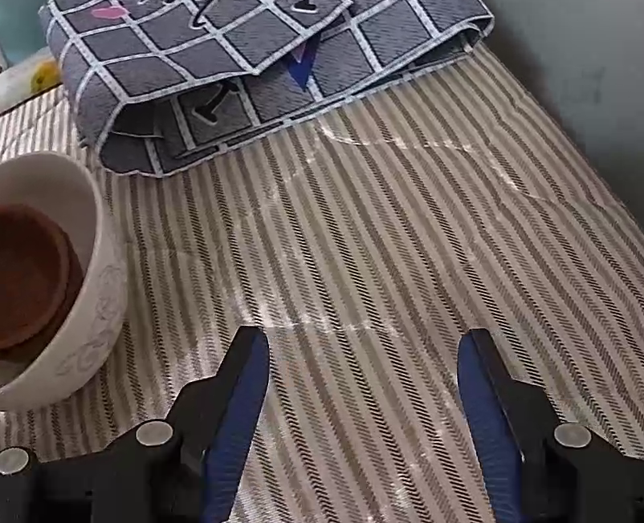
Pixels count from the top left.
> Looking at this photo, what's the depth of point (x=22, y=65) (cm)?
31.2 cm.
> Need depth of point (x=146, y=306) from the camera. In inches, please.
8.9 in.
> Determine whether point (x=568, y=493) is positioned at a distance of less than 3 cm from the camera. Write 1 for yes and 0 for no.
0
